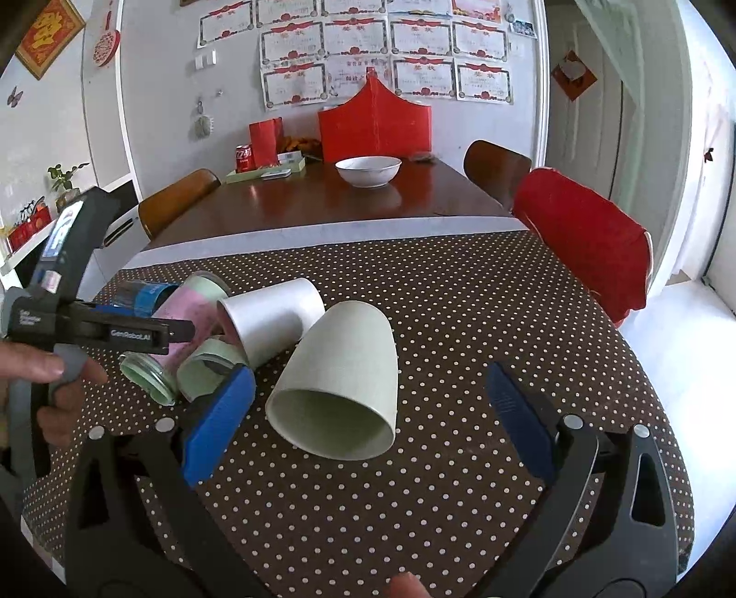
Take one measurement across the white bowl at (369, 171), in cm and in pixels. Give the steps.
Physical size ≈ 14.9 cm
Opposite edges: (339, 173), (398, 170)
Apparent size = √((398 − 339)² + (173 − 170)²) = 59 px
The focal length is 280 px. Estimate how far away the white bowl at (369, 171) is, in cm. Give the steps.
Depth = focal length × physical size ÷ apparent size = 280 × 14.9 ÷ 59 = 70.7 cm
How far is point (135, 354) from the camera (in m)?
0.177
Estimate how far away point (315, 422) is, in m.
0.189
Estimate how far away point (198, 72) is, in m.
0.863
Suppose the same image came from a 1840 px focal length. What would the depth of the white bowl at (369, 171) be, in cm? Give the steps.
Depth = focal length × physical size ÷ apparent size = 1840 × 14.9 ÷ 59 = 464.7 cm
